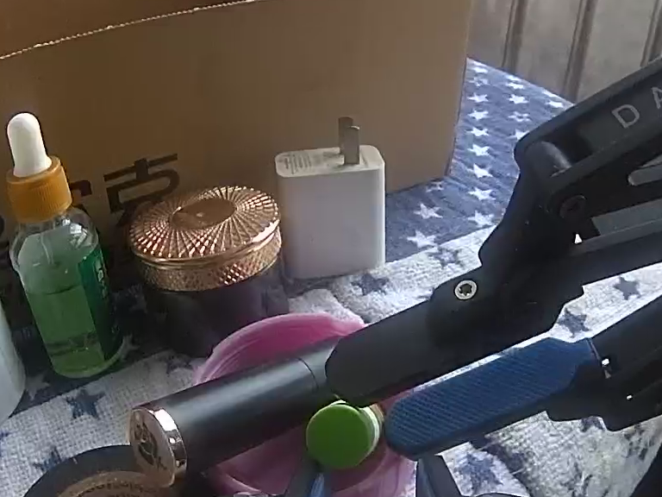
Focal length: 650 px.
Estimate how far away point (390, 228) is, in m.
0.300
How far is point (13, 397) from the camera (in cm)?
19.7
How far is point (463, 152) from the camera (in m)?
0.368
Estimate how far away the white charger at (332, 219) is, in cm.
26.3
